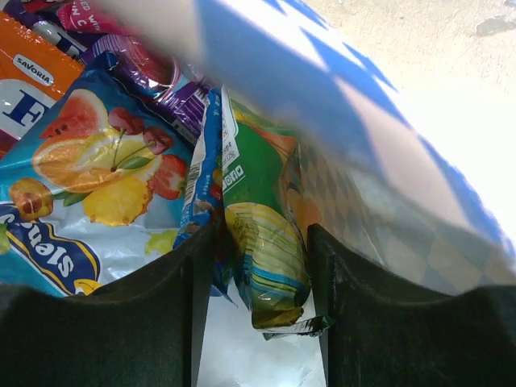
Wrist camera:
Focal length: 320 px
- Treated as a south-up map, would the blue fruit-print packet @ (89, 186) lie to the north of the orange packet @ (31, 69)?
- Yes.
- False or true: from the camera, it is false that the blue fruit-print packet @ (89, 186) is right of the green packet @ (258, 176)?
- True.
- Would moving the blue fruit-print packet @ (89, 186) a bit to the left, as the camera sees it, bring it sideways closer to the green packet @ (258, 176)?
- No.
- Suppose the photo fades out column by column, beginning on the right. Is the orange packet @ (31, 69) gone before the middle of the picture?
- No.
